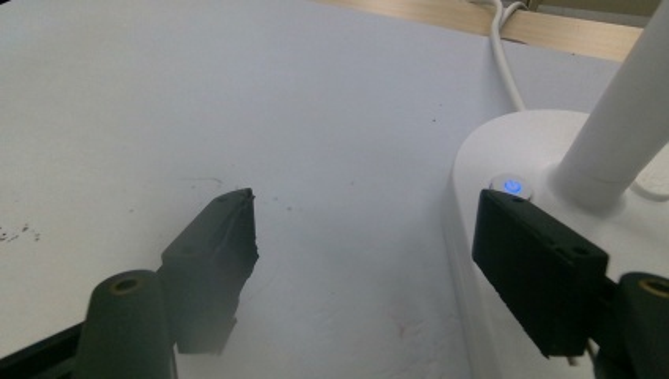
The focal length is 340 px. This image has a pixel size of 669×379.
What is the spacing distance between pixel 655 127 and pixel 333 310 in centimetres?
12.3

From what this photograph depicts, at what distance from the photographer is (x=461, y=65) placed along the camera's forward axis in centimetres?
24.6

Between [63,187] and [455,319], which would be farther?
[63,187]

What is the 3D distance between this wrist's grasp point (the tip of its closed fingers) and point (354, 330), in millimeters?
55

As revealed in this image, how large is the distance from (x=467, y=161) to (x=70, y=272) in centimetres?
19.4

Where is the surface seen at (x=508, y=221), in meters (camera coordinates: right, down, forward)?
(0.041, 0.008, 0.081)

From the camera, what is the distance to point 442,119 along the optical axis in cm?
21.1

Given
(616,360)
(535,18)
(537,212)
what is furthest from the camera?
(535,18)

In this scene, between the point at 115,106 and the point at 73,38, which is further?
the point at 73,38

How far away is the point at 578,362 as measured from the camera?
0.078 metres

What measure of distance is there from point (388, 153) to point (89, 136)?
0.665 feet

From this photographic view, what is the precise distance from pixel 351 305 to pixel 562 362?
0.255ft

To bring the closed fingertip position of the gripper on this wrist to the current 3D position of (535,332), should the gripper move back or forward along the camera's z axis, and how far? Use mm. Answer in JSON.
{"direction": "back", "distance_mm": 40}

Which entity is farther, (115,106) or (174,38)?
(174,38)

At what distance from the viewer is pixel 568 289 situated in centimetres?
6.4

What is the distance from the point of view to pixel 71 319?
150mm

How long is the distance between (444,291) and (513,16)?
289 millimetres

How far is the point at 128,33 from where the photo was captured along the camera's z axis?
1.089ft

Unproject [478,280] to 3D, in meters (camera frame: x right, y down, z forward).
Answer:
(0.045, 0.028, 0.107)

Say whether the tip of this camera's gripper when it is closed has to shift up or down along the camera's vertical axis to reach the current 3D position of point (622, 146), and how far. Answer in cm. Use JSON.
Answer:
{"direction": "up", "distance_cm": 2.0}

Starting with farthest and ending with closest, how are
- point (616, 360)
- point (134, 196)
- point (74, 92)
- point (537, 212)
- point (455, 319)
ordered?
point (74, 92) > point (134, 196) > point (455, 319) > point (537, 212) > point (616, 360)

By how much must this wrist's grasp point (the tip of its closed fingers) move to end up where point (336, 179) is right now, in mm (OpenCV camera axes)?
(-7, -12, 75)

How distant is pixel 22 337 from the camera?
14.7 centimetres

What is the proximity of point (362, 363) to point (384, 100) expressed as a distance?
0.161 metres

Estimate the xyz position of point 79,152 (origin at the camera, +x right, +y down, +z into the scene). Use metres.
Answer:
(-0.166, -0.024, 0.222)

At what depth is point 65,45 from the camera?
32.8 centimetres

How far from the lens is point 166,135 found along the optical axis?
0.226 metres
